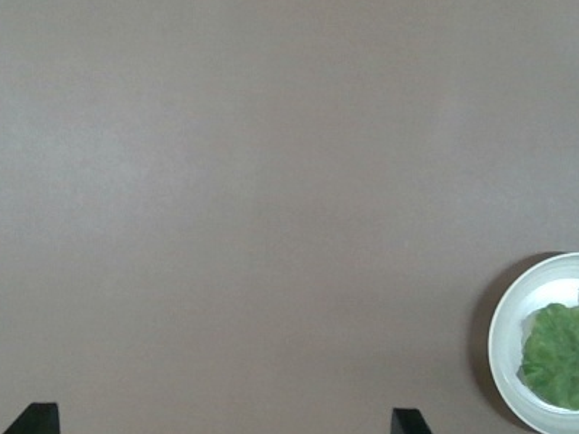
100 centimetres: is pixel (488, 363) farther than that from the camera? Return a boolean.
false
44 centimetres: is pixel (423, 359) farther than that from the camera? Return a boolean.
true
30 centimetres: is pixel (29, 270) farther than that from the camera? Return a boolean.
true
30 centimetres: is pixel (185, 346) farther than that from the camera? Return a boolean.
true
30 centimetres: is pixel (124, 208) farther than that from the camera? Return a boolean.
true
30 centimetres: is pixel (360, 39) farther than that from the camera? Return a boolean.
true
What distance separates pixel (334, 18) from the camera in centimetres? Reply in plain English.
About 61.2 centimetres from the camera.
